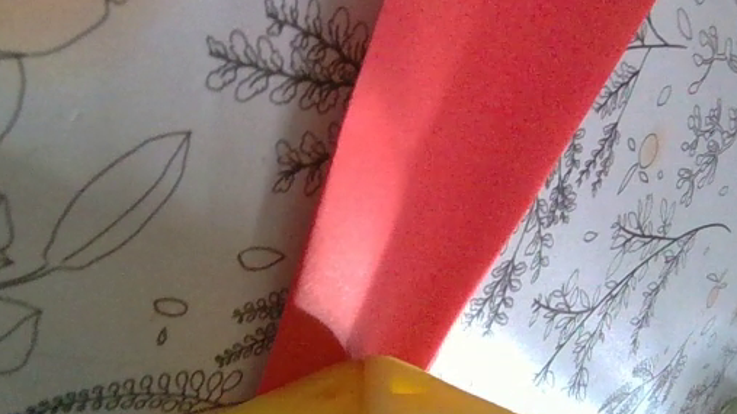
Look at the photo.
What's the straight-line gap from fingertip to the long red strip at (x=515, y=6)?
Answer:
The fingertips are 6.5 centimeters from the long red strip at (x=515, y=6).
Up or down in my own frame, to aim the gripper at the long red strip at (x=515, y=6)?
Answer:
To aim directly at the long red strip at (x=515, y=6), the end effector must shift, in its own frame, up.
